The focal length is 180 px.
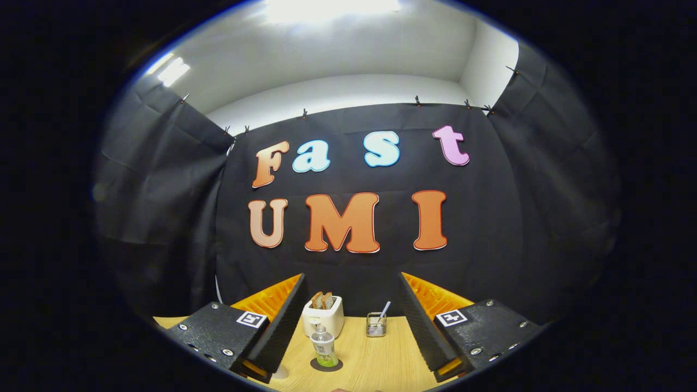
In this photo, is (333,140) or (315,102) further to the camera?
(315,102)

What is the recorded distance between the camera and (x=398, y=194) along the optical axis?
742 mm

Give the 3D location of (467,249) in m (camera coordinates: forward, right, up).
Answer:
(0.619, 0.480, -0.223)

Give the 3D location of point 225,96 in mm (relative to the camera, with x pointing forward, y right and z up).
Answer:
(1630, -1905, 1829)

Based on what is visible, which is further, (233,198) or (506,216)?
(233,198)

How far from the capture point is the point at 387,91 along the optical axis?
1.410 metres

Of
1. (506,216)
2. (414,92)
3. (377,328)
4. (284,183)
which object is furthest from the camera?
(414,92)

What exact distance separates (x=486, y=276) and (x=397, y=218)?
1.747 ft

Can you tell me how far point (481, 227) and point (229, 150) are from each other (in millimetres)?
1764

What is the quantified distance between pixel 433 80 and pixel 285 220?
217.0 centimetres

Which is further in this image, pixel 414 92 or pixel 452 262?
pixel 414 92

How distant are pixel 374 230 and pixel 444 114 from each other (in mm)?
856

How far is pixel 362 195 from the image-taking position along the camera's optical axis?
766 millimetres

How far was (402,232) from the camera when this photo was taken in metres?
0.697

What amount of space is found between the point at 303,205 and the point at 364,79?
1.764 m

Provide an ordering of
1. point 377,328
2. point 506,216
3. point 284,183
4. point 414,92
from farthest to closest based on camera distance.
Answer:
point 414,92 → point 284,183 → point 506,216 → point 377,328

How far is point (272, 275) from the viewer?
765 millimetres

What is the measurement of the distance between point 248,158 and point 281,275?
0.887 metres

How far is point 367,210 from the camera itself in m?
0.744

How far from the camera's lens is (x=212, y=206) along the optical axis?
3.048 ft

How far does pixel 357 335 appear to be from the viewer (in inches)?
17.95

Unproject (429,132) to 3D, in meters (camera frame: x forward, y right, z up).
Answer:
(0.803, 0.395, 0.424)

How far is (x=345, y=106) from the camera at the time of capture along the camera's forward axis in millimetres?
1002
